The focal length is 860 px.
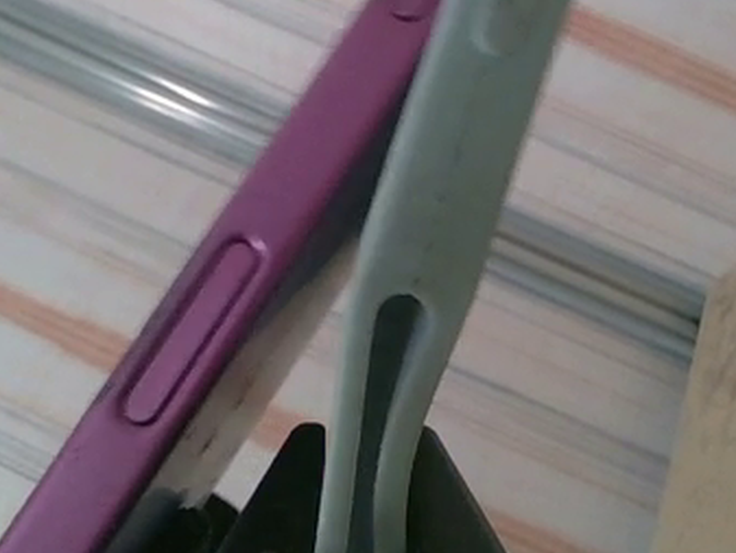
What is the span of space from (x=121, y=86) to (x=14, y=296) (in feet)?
0.75

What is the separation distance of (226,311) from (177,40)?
2.533 ft

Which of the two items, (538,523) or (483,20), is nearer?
(483,20)

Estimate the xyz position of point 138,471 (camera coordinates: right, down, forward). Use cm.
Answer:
(-2.0, 1.7, 7.8)

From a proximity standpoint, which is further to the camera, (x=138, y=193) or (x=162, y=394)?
(x=138, y=193)

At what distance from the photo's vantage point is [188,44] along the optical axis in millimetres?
797

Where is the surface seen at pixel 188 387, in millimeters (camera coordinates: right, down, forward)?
(-16, 10, 78)

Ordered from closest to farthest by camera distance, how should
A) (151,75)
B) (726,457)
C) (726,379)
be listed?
(726,457)
(726,379)
(151,75)

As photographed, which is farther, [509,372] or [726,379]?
[509,372]

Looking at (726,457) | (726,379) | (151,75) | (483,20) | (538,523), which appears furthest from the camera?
(151,75)

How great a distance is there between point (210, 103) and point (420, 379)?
0.80m

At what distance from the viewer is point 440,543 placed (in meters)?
0.07

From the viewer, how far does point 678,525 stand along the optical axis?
2.256 feet

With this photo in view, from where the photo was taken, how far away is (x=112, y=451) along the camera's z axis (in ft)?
0.26

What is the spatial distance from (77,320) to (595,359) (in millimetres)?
483

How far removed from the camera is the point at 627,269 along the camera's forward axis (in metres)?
0.83

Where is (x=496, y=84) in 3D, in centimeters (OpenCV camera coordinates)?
(1.0, -1.5, 6.6)

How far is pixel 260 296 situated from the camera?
7.7 cm

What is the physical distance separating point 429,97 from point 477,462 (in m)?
0.75

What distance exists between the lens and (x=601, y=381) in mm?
831

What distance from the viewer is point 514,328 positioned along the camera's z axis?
2.741 ft

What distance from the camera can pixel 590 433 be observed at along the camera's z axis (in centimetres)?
81.3

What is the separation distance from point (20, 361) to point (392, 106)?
0.75 meters
